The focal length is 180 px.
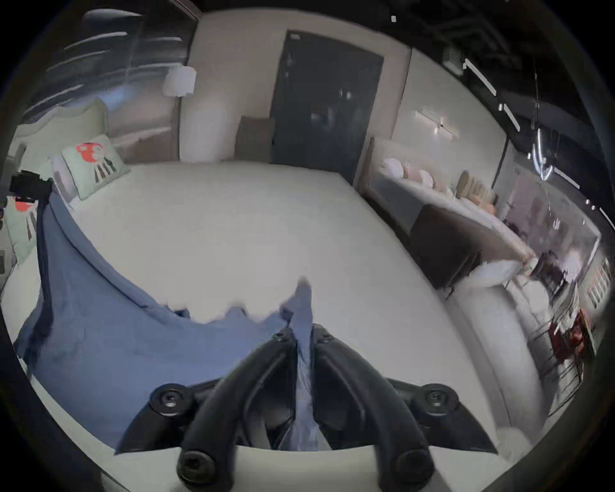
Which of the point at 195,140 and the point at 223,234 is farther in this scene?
the point at 195,140

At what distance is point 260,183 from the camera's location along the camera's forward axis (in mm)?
755

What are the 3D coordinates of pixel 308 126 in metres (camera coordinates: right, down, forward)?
(0.013, -1.721, 2.228)

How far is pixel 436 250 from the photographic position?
48.38 inches

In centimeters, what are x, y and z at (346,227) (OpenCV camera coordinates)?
(12.4, -6.3, 56.9)

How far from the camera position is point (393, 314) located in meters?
0.32

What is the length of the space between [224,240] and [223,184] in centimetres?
41.6

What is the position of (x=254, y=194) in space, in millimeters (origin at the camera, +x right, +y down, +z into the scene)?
(-196, -194, 641)

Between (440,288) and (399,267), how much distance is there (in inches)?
43.52

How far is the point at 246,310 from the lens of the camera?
0.27 meters

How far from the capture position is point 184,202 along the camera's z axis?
0.51 meters

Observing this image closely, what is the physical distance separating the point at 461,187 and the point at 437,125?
1458 millimetres

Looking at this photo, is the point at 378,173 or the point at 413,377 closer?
the point at 413,377

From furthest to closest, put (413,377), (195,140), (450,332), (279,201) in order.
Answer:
(195,140)
(279,201)
(450,332)
(413,377)

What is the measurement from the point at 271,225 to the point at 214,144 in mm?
2458

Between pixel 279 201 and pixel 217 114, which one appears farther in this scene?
pixel 217 114

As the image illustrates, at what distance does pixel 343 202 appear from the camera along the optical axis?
754mm

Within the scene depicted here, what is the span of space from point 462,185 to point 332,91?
10.455 feet

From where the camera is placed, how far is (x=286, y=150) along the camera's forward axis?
7.877 feet

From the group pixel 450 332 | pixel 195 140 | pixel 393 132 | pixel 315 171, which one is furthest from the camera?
pixel 393 132

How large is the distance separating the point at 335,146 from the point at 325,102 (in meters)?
0.70

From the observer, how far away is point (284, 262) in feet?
1.25

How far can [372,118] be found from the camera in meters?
2.20
